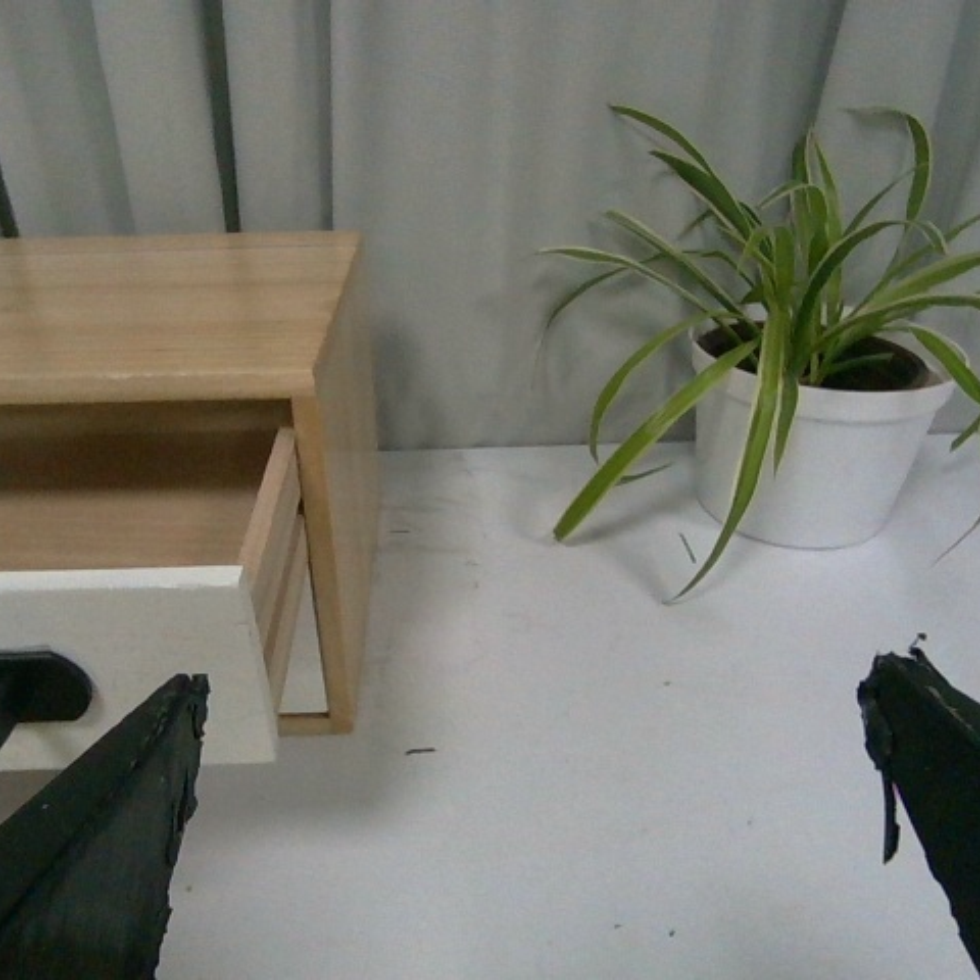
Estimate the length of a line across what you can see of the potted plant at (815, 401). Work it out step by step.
True size ≈ 27.5 cm
Opposite edges: (814, 545), (817, 140)
Size in pixels = √((817 - 814)² + (545 - 140)²) = 405 px
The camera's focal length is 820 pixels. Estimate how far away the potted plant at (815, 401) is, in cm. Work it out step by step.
Depth = focal length · true size / size in pixels = 820 · 27.5 / 405 = 55.7 cm
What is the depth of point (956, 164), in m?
0.569
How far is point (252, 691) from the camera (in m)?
0.256
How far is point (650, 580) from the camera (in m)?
0.546
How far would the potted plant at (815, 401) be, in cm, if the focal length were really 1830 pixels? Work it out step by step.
Depth = focal length · true size / size in pixels = 1830 · 27.5 / 405 = 124.3 cm
